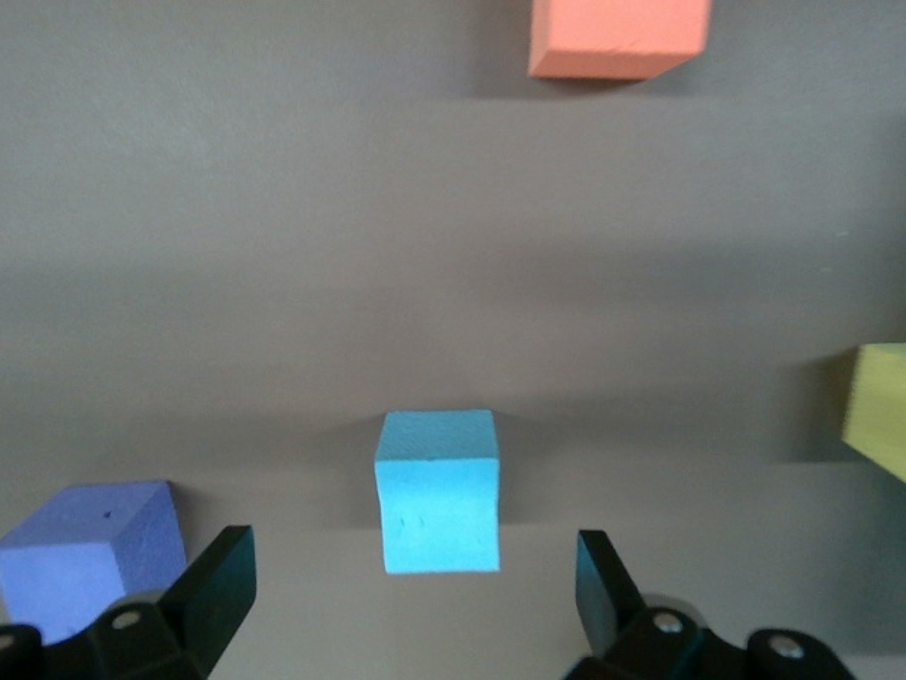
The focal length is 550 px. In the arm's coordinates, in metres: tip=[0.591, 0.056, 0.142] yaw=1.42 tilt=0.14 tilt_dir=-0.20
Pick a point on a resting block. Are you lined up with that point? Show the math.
Resting block: at (439, 456)
Spot straight below the gripper: (436, 382)
Offset right in the image ≈ 0.003 m
Offset up in the image ≈ -0.019 m
Image right, in the arm's axes = (cos(yaw), sin(yaw)) = (cos(1.42), sin(1.42)) = (0.150, 0.989)
Image up, in the arm's axes = (-sin(yaw), cos(yaw)) = (-0.989, 0.150)
Move = offset right · image right + offset up · image up = 0.003 · (0.150, 0.989) + (-0.019) · (-0.989, 0.150) = (0.019, 0.000) m
New position = tip + move = (0.591, 0.056) + (0.019, 0.000) = (0.610, 0.056) m
Distance to move = √(0.019² + 0.000²) = 0.019 m
Lined up (within 0.02 m)? 0.019 < 0.02, so yes
